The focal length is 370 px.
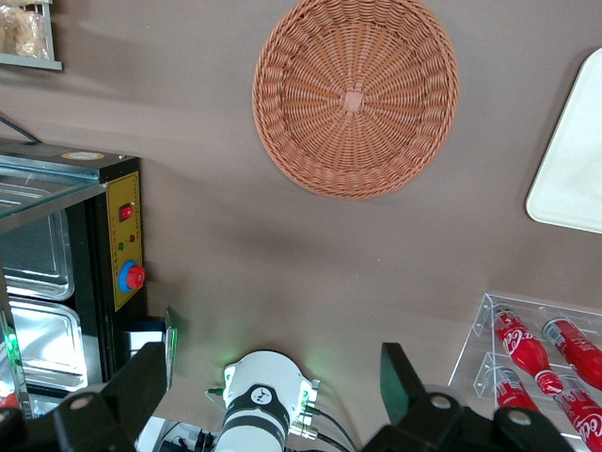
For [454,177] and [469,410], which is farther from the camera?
[454,177]

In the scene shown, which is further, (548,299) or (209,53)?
(548,299)

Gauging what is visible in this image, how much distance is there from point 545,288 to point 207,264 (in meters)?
0.625

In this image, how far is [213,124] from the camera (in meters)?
0.613

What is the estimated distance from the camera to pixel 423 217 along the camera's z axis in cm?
63.1

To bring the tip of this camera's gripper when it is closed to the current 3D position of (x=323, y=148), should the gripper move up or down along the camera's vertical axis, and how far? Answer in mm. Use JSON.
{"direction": "up", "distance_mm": 186}

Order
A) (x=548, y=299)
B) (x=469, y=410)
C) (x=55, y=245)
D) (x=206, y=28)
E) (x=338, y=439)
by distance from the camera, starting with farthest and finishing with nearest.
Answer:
(x=338, y=439), (x=548, y=299), (x=55, y=245), (x=206, y=28), (x=469, y=410)

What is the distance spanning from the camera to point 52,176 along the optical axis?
0.541m

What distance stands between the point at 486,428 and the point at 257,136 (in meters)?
0.569

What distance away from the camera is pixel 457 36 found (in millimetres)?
532

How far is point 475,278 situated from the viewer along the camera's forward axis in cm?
66.1

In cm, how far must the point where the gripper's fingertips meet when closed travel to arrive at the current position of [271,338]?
61.3

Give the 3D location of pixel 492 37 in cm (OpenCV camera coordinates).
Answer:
(27.5, -28.2, 52.8)

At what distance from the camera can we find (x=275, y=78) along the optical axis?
547 millimetres

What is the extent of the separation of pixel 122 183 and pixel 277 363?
0.437 meters

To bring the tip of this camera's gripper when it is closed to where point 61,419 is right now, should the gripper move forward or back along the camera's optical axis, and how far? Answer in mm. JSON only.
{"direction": "back", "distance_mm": 66}

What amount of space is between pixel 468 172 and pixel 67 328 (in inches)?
29.55

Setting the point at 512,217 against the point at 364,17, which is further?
the point at 512,217

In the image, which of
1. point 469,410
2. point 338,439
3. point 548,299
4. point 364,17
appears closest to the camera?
point 469,410

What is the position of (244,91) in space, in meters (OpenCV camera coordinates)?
(-0.096, -0.225, 0.589)

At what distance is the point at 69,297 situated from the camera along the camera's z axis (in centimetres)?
62.5

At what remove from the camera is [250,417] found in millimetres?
606

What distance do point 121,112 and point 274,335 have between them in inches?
19.79

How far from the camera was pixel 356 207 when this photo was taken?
63.8 centimetres

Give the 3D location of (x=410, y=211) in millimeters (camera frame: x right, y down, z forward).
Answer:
(185, -34, 630)

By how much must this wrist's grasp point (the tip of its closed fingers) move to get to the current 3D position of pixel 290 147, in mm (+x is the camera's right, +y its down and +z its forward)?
(-9, -185, 418)

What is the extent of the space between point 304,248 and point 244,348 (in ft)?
0.876
